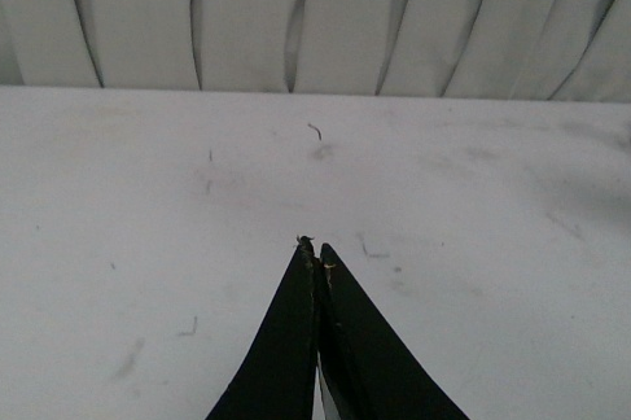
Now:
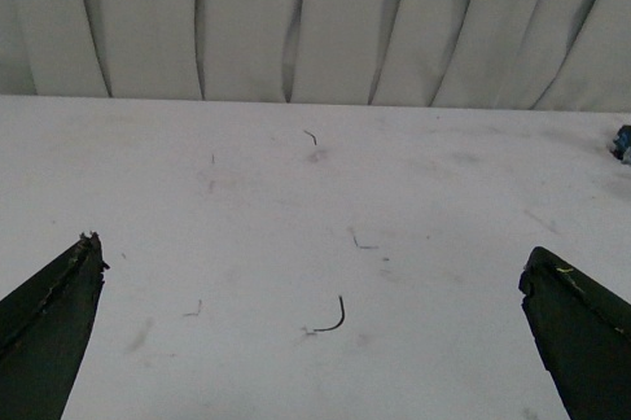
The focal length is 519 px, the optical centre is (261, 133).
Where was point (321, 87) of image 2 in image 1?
[326, 77]
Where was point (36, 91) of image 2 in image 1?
[23, 80]
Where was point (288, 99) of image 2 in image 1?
[290, 89]
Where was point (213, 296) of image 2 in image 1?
[209, 312]
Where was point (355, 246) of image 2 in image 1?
[364, 255]
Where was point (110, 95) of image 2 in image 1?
[101, 85]
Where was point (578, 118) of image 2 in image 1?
[599, 110]
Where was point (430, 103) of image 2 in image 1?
[442, 93]
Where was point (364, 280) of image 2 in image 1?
[375, 293]
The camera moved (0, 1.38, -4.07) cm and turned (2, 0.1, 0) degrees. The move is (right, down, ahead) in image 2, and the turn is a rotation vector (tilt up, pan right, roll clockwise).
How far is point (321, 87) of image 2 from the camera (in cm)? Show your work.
In image 1: (326, 77)
Lens distortion: small
Corrected for the turn = (326, 77) rotated by (-2, -0.1, 0) degrees = (325, 95)
Disparity in y = 95 - 87 = 8 px, too small to triangulate
Estimated depth ≈ 68.6 cm
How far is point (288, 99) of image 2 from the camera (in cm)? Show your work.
In image 1: (290, 89)
Lens distortion: small
Corrected for the turn = (290, 89) rotated by (-2, -0.1, 0) degrees = (289, 107)
Disparity in y = 107 - 99 = 8 px, too small to triangulate
Estimated depth ≈ 70.7 cm
